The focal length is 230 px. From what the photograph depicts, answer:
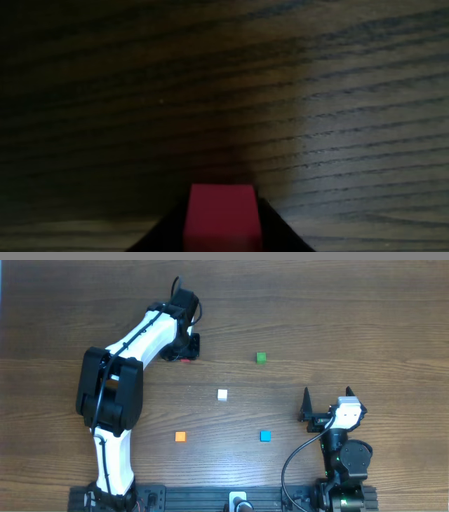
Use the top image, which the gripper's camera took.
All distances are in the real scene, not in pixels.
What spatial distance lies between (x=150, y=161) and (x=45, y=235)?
67mm

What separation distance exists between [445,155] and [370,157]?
0.03m

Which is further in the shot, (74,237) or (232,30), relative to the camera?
(74,237)

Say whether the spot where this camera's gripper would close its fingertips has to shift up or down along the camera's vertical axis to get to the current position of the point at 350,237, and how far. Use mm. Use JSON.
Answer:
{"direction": "down", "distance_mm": 18}

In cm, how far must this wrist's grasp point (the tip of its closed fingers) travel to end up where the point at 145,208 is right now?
3.3

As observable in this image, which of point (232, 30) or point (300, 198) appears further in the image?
point (300, 198)

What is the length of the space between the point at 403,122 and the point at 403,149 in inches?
0.49

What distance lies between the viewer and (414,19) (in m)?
0.08

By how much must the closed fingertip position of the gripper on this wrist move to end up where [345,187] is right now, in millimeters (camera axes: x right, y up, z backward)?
(55, 9, -2)

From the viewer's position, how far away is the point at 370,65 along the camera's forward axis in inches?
3.22

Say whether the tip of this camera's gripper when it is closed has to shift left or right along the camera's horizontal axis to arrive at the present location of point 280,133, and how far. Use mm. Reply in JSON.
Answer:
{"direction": "right", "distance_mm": 24}

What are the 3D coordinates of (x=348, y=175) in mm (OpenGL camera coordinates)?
(55, -21, -97)

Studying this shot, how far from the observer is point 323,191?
9.9cm

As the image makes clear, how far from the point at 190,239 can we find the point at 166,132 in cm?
3.9

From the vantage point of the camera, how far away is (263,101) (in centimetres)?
8.5

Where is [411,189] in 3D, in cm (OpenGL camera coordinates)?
(8.5, -2.8, -10.0)

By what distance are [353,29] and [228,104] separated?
50mm

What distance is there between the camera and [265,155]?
93mm

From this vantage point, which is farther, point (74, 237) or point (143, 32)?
point (74, 237)

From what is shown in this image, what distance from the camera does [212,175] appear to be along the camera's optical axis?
0.10 m

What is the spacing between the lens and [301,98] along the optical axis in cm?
8.5

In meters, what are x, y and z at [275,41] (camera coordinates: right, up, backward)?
(0.019, 0.029, -0.077)

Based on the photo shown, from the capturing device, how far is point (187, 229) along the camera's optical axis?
73 mm

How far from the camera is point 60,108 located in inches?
3.30

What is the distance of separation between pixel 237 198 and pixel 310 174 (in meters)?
0.04
